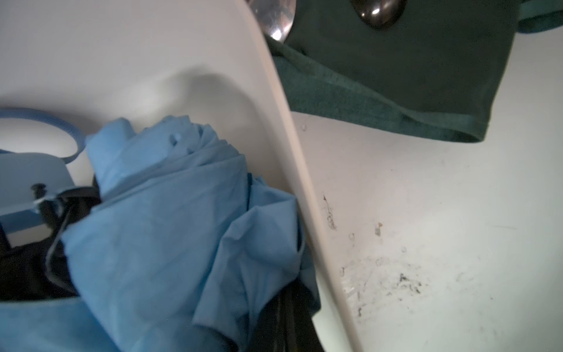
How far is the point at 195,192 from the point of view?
0.067 m

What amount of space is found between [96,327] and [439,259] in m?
0.175

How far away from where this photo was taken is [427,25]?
0.386 ft

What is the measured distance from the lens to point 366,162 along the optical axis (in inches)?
5.07

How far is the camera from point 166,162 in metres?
0.069

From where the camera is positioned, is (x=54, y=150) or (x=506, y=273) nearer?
(x=54, y=150)

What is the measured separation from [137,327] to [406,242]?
0.143 meters

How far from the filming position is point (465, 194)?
5.13 inches

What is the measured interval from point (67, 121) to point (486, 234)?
0.841 feet

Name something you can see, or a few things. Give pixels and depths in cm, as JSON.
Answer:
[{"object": "blue umbrella", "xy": [171, 220], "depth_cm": 6.2}]

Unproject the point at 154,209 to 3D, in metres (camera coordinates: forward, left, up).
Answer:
(0.061, 0.040, -0.010)

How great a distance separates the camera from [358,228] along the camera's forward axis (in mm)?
128

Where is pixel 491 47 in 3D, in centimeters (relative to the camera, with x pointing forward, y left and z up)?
(10.5, -11.2, 6.3)

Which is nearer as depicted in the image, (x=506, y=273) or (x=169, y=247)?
(x=169, y=247)

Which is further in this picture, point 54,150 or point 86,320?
point 54,150

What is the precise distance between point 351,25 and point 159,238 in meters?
0.142

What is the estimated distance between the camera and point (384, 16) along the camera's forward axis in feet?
0.392

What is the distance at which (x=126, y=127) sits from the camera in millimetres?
70
